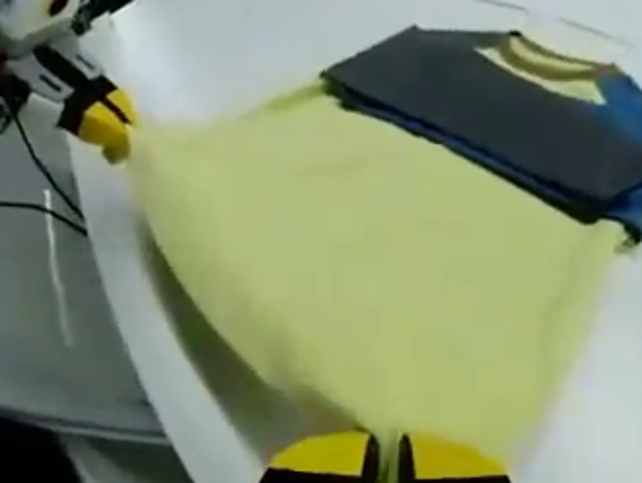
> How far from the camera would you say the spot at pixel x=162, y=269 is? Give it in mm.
320
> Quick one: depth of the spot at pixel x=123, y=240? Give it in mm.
361
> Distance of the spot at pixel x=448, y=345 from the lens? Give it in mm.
188
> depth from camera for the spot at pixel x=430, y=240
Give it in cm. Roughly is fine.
24
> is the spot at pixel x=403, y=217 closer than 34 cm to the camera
yes
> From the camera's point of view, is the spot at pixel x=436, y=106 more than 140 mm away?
yes
